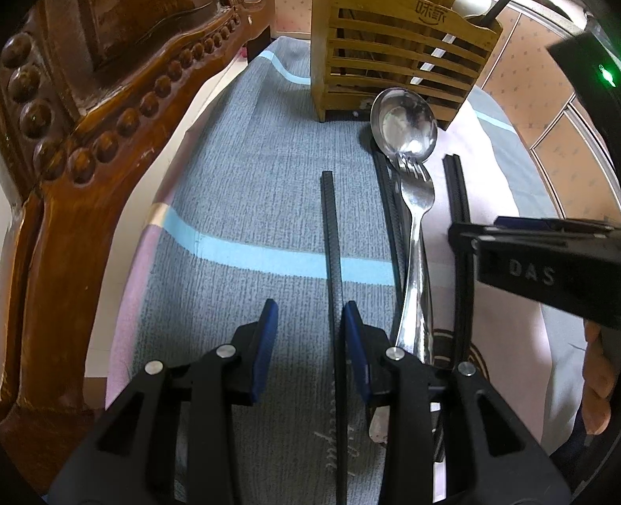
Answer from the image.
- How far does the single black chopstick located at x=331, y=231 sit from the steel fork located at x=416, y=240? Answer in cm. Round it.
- about 5 cm
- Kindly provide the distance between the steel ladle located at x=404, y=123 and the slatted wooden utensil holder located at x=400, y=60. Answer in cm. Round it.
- about 6 cm
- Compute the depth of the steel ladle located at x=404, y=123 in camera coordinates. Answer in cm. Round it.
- about 16 cm
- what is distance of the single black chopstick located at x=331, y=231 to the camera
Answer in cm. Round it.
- about 14 cm
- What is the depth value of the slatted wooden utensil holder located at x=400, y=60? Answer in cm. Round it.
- about 14 cm
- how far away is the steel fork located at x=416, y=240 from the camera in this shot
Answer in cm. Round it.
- about 13 cm
